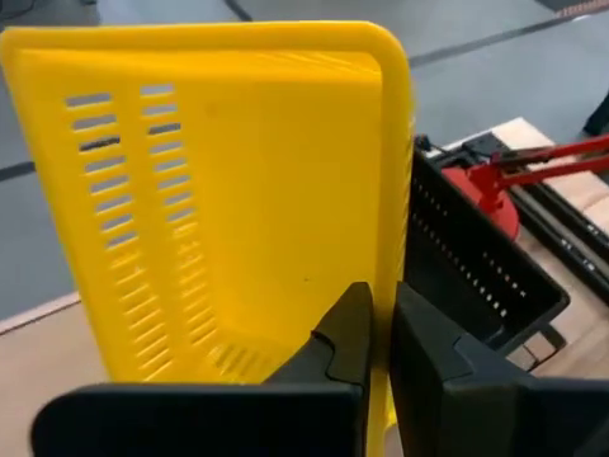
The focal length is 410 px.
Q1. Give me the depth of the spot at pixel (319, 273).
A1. 178mm

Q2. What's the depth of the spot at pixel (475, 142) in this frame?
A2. 596mm

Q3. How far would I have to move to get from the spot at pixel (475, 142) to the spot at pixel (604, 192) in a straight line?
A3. 205mm

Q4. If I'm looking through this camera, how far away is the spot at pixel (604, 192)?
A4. 568mm

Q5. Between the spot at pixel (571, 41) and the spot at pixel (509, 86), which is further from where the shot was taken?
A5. the spot at pixel (571, 41)

